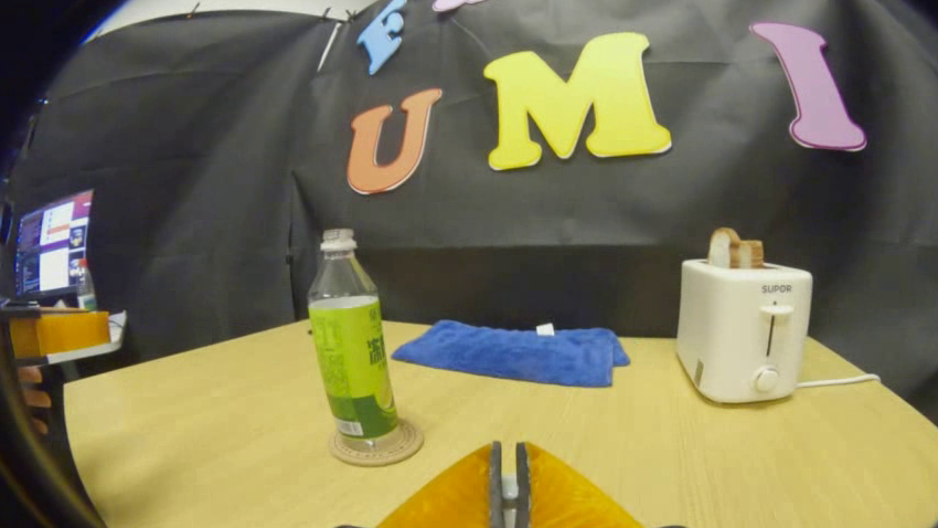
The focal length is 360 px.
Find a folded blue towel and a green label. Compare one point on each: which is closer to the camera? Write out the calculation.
Folded blue towel: at (511, 354), depth: about 52.2 cm
Green label: at (351, 348), depth: about 25.9 cm
Comparison: 25.9 < 52.2
Closer to the camera: green label
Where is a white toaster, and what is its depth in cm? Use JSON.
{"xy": [743, 331], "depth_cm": 32.0}
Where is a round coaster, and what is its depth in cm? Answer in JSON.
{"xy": [405, 443], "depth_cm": 29.2}
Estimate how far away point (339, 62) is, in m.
0.979
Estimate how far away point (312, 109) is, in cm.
105.9
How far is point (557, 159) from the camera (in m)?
0.631
